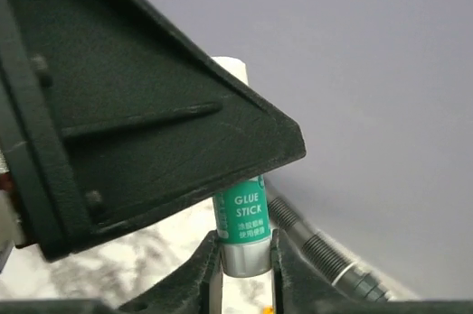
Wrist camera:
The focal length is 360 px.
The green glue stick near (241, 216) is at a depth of 12.3 cm.
